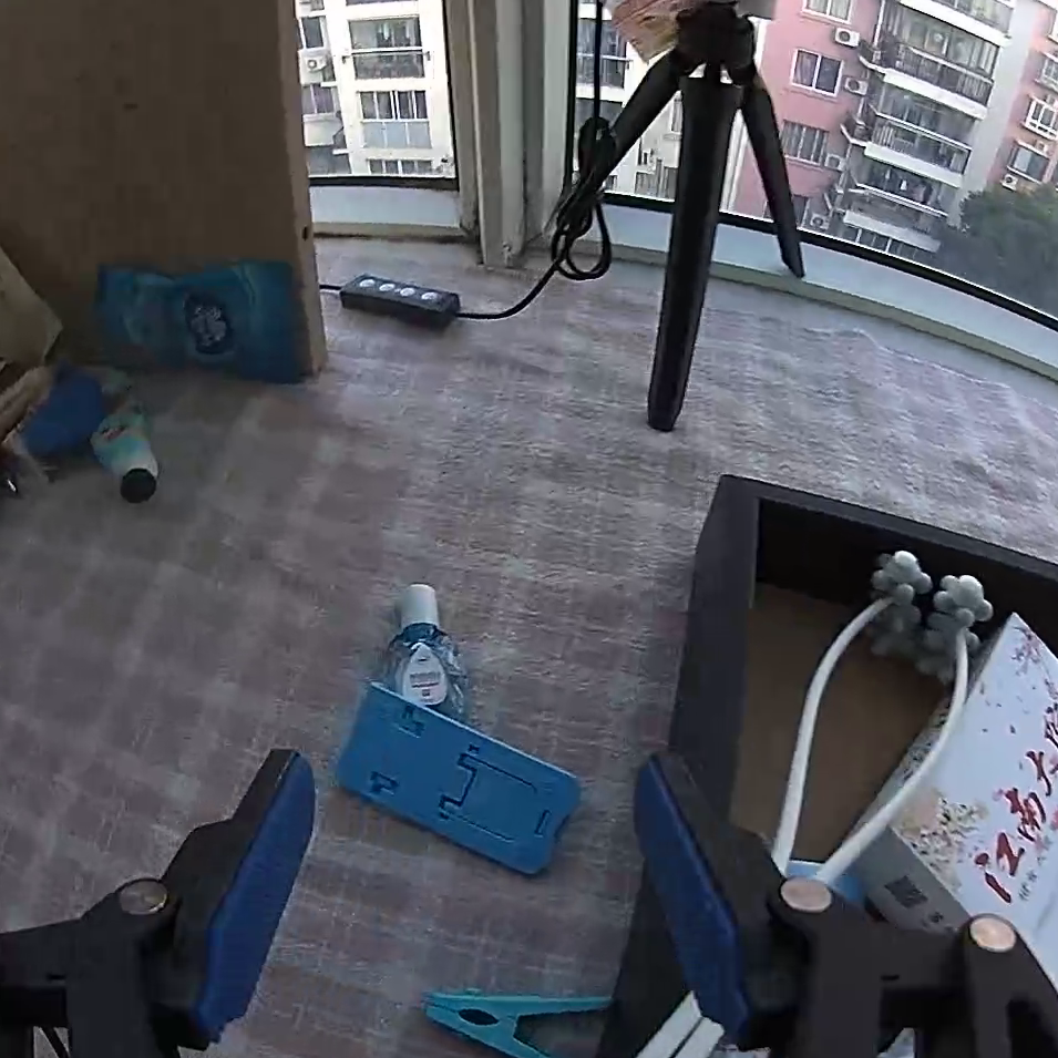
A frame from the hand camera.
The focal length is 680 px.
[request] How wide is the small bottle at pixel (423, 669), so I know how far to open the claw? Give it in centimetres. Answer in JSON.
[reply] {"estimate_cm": 2.5}
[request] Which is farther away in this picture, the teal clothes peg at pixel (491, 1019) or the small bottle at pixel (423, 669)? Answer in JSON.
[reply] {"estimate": "small bottle"}
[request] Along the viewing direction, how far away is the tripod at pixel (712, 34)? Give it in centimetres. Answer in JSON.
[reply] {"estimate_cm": 18.4}
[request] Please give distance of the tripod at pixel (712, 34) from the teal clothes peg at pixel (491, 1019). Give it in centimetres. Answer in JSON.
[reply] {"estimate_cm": 35.1}
